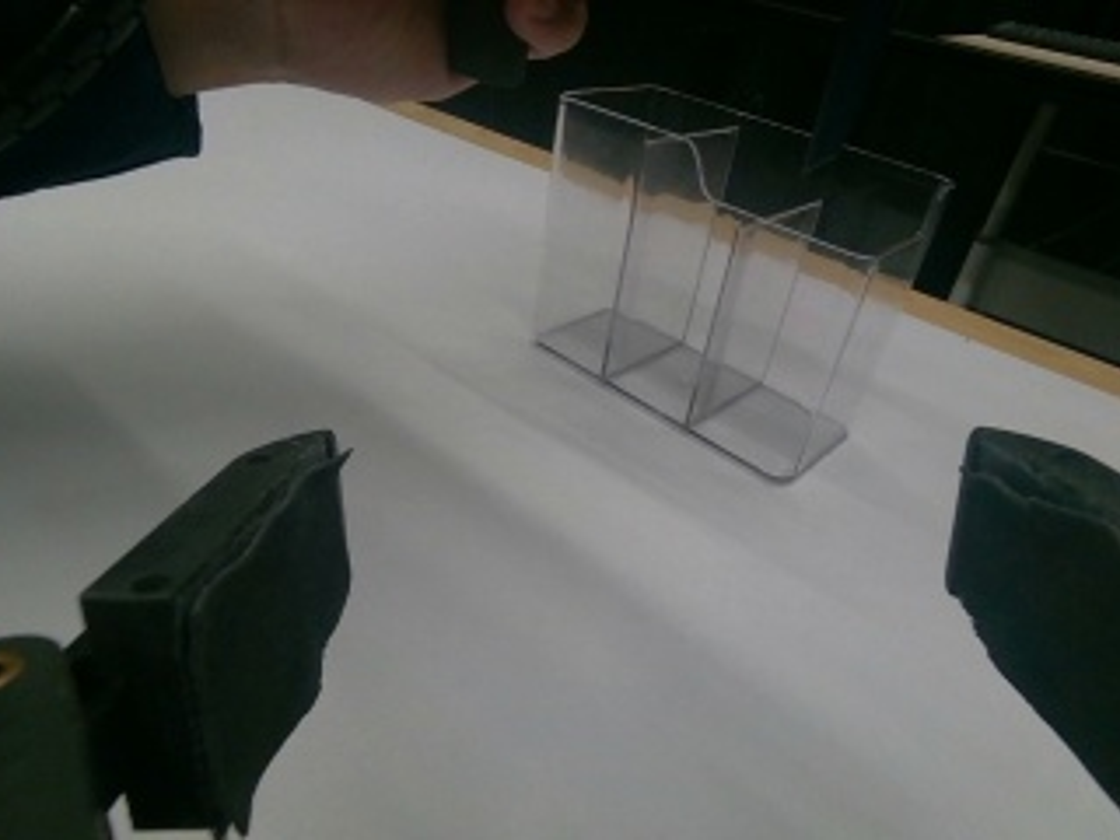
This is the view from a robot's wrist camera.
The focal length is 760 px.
Operator: Would the organizer make it through a 55 millimetres-wide passage? Reply YES or NO.
Robot: NO.
